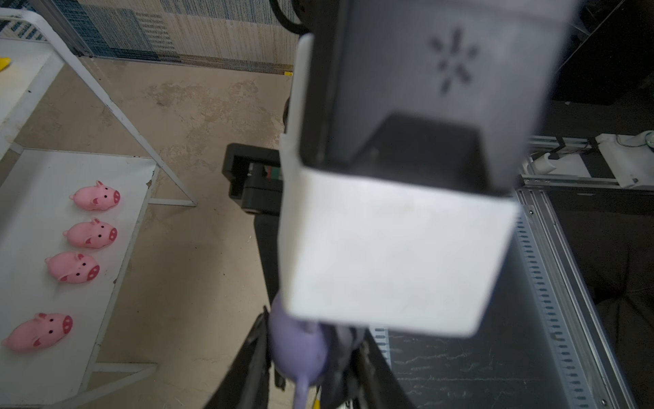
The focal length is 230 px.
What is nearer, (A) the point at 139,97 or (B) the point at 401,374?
(B) the point at 401,374

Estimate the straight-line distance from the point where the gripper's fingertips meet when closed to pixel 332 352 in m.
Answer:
0.018

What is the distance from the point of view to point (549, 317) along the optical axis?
18.78 inches

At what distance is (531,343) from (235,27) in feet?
3.203

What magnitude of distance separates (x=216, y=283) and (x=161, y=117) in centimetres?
42.8

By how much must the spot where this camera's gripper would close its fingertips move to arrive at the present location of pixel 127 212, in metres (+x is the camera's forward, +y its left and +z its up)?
(0.230, 0.263, 0.030)

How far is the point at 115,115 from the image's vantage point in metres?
0.270

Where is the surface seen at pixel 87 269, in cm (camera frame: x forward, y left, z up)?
(27.6, 27.3, -8.2)

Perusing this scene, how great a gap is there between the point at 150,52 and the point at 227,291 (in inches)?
28.45

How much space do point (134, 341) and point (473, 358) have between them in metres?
0.622

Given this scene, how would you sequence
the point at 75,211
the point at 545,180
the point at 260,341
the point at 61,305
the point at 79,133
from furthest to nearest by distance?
the point at 545,180 > the point at 79,133 > the point at 75,211 > the point at 61,305 > the point at 260,341

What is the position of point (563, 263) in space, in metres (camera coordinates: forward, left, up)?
(0.527, -0.574, -0.143)

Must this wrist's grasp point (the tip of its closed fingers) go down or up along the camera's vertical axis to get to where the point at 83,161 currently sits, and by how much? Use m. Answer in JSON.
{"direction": "up", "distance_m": 0.102}

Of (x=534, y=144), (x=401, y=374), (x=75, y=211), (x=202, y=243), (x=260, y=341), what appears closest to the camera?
(x=260, y=341)

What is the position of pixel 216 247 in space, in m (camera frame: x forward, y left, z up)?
(0.477, 0.202, -0.097)

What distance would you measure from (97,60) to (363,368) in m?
0.950

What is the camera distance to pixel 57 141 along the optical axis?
54.0 cm

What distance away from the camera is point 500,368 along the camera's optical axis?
432mm

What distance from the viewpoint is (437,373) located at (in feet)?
1.377

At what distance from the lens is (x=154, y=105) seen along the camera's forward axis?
0.605 m

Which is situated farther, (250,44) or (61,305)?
(250,44)

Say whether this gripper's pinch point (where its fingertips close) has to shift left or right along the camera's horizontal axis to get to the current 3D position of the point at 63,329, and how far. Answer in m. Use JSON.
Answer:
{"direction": "left", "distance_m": 0.278}

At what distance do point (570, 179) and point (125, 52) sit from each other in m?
1.314

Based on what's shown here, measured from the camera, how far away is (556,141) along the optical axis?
0.636 metres

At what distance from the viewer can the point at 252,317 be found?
43.3 cm

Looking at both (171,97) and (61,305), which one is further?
(171,97)

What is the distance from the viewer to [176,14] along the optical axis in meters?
0.608
